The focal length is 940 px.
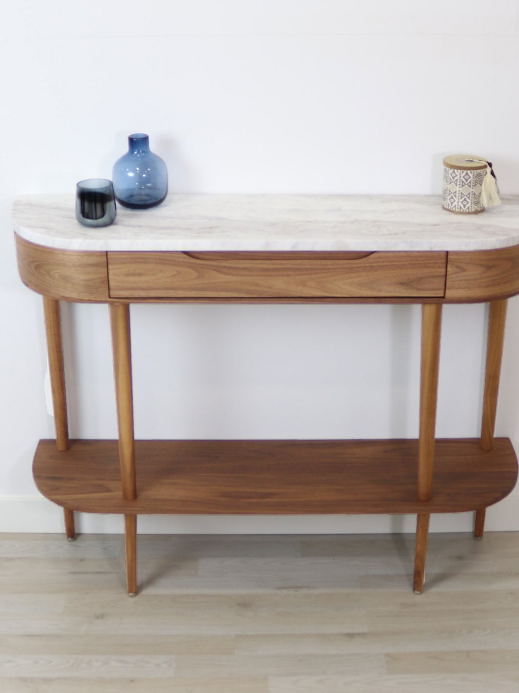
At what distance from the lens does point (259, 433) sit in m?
2.59

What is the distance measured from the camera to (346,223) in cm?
212

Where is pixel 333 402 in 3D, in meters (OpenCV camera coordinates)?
(0.20, 0.15, 2.55)

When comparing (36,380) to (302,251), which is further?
(36,380)

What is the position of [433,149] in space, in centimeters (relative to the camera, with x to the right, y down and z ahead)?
(43, -48, 231)

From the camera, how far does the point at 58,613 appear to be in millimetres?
2404

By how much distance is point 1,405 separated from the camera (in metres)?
2.59

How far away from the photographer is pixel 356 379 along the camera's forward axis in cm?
252

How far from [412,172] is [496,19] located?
1.30 feet

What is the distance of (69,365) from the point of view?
8.28 feet

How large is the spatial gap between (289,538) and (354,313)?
70 centimetres

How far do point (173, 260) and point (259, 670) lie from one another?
0.99m

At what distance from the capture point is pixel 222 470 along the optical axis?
96.9 inches

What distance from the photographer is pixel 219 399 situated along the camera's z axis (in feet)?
8.36

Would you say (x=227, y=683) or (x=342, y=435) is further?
(x=342, y=435)

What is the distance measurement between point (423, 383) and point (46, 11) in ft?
4.04

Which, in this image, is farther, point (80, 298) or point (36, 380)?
point (36, 380)

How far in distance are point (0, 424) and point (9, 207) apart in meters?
0.62

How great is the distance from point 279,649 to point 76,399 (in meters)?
0.85

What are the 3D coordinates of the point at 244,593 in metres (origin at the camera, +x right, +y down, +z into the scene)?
(-0.04, 0.65, 2.47)

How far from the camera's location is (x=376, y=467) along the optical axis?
2.46m
